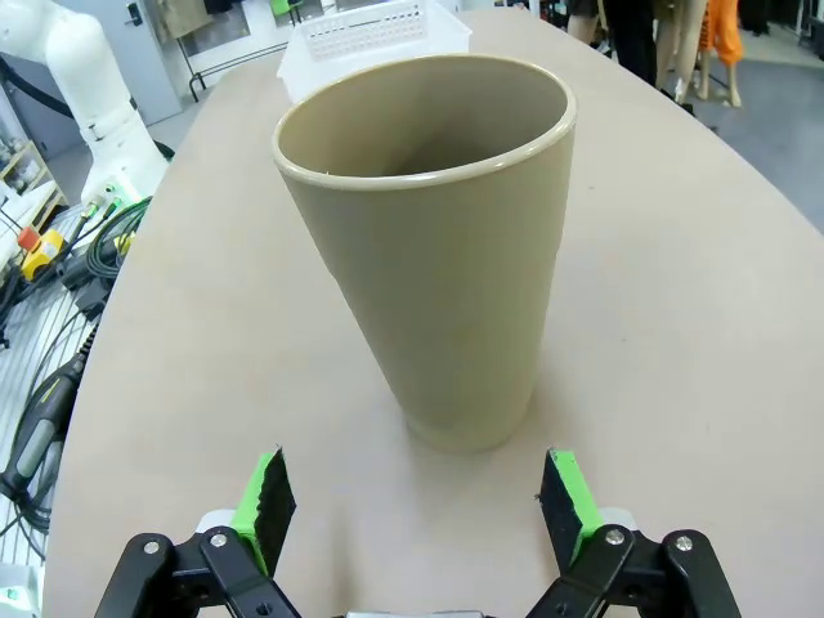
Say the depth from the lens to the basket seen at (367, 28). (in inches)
The depth of the basket seen at (367, 28) is 24.6in.
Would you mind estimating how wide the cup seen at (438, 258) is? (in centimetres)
The real width of the cup seen at (438, 258) is roughly 7.3cm.
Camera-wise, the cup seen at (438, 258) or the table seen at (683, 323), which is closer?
Between the table seen at (683, 323) and the cup seen at (438, 258), the nearer to the camera turns out to be the cup.
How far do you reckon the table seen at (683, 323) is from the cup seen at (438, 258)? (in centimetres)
The cup seen at (438, 258) lies at a distance from the table seen at (683, 323) of about 19.8cm.
